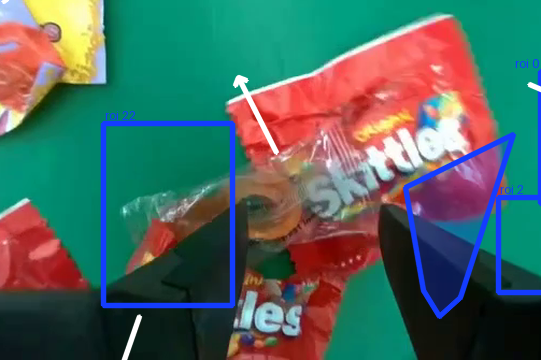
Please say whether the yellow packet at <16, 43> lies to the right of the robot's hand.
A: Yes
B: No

B: No

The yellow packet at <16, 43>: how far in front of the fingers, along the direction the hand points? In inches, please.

0.2 inches

